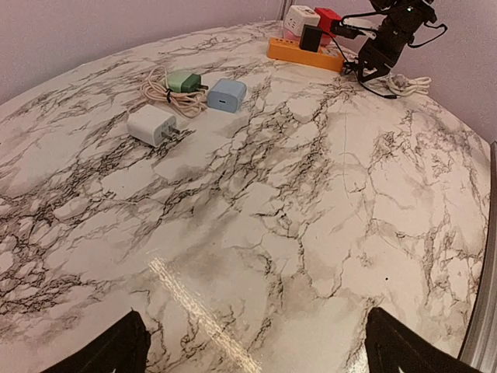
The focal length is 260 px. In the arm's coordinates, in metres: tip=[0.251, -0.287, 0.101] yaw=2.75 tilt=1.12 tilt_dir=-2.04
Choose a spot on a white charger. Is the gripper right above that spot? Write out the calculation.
White charger: pixel (151, 124)
Spot straight below the gripper: (235, 348)
Offset right in the picture ≈ -0.101 m
Offset up in the picture ≈ 0.205 m
Picture right, in the arm's axes = (cos(yaw), sin(yaw)) = (cos(2.75), sin(2.75)) = (-0.924, 0.382)
Picture up, in the arm's axes = (-sin(yaw), cos(yaw)) = (-0.382, -0.924)
Move = offset right * picture right + offset up * picture up = -0.101 * (-0.924, 0.382) + 0.205 * (-0.382, -0.924) = (0.015, -0.228) m
New position = tip + move = (0.251, -0.287) + (0.015, -0.228) = (0.266, -0.515) m
Length of the move = sqrt(0.015^2 + (-0.228)^2) = 0.228 m
Lined up (within 0.02 m)? 0.228 >= 0.02, so no
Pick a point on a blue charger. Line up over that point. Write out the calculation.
Blue charger: pixel (227, 95)
Spot straight below the gripper: (235, 348)
Offset right in the picture ≈ -0.022 m
Offset up in the picture ≈ 0.280 m
Picture right, in the arm's axes = (cos(yaw), sin(yaw)) = (cos(2.75), sin(2.75)) = (-0.924, 0.382)
Picture up, in the arm's axes = (-sin(yaw), cos(yaw)) = (-0.382, -0.924)
Move = offset right * picture right + offset up * picture up = -0.022 * (-0.924, 0.382) + 0.280 * (-0.382, -0.924) = (-0.087, -0.267) m
New position = tip + move = (0.251, -0.287) + (-0.087, -0.267) = (0.164, -0.554) m
Length of the move = sqrt((-0.087)^2 + (-0.267)^2) = 0.281 m
Lined up before moving (within 0.02 m)? 0.281 >= 0.02, so no
